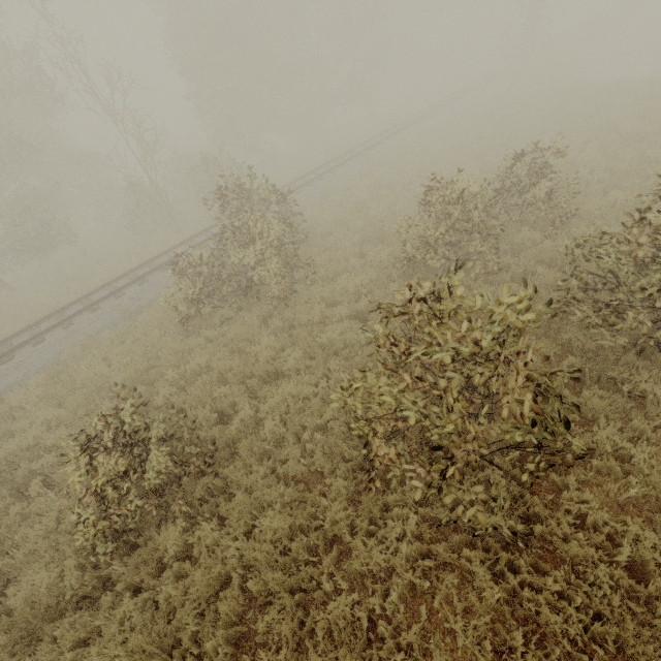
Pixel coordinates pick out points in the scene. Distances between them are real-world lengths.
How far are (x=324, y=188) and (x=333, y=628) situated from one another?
17166 millimetres

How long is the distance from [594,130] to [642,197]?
1200cm

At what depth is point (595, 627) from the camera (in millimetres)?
3359

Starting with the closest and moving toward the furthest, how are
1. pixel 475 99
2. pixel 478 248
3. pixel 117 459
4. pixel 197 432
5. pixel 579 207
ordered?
pixel 117 459
pixel 197 432
pixel 478 248
pixel 579 207
pixel 475 99

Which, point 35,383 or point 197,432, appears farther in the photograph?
point 35,383

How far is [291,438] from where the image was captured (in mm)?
6270

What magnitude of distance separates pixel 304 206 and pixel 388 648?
16.1 meters

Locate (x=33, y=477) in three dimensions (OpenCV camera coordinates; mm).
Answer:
(-6830, 3385, 7602)

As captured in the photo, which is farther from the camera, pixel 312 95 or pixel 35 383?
pixel 312 95

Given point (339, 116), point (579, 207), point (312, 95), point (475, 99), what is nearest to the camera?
point (579, 207)

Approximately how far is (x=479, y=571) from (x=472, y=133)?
20.4 meters

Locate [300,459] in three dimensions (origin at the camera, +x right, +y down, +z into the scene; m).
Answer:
(-0.52, 2.21, 5.68)

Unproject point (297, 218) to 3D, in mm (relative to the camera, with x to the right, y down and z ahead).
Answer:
(-1188, -4093, 12070)

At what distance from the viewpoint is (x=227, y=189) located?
10.2 metres

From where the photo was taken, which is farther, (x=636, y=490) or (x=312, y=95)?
(x=312, y=95)

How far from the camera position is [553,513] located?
406 centimetres

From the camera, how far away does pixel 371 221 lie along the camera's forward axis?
12.8 metres

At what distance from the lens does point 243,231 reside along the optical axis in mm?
9633
